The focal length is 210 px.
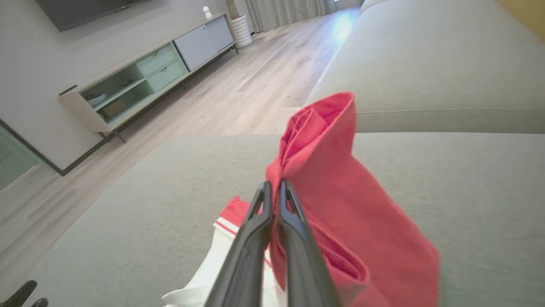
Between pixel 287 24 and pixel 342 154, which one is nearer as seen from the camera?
pixel 342 154

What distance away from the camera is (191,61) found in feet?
7.21

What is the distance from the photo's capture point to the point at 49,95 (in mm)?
1555

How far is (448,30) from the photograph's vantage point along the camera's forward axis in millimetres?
562

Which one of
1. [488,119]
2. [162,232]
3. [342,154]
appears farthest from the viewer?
[488,119]

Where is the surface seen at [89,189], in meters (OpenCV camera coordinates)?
(-1.267, 0.131, 1.409)

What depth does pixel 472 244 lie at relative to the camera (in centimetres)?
18.4

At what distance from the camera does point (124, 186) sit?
0.49 m

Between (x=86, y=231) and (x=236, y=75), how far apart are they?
6.790 feet

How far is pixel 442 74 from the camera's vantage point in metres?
0.43

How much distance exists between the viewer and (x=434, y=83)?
0.42 meters

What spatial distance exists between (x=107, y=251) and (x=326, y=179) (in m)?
0.40

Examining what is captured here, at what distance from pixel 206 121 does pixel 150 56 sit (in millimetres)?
950

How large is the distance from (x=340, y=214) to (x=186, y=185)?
33.2 centimetres

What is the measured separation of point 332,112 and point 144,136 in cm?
195.9

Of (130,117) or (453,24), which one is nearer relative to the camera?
(453,24)

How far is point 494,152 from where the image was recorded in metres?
0.25

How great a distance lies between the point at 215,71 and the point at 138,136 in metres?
1.27

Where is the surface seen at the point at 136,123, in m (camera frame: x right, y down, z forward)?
(-1.346, -0.458, 2.053)

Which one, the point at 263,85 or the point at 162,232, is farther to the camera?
the point at 263,85

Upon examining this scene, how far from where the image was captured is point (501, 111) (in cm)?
35.4

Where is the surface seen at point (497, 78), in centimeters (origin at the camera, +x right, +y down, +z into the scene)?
(43.2, -17.6, 37.8)

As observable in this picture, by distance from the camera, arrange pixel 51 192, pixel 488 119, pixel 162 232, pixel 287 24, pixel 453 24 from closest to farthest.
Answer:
pixel 162 232
pixel 488 119
pixel 453 24
pixel 51 192
pixel 287 24
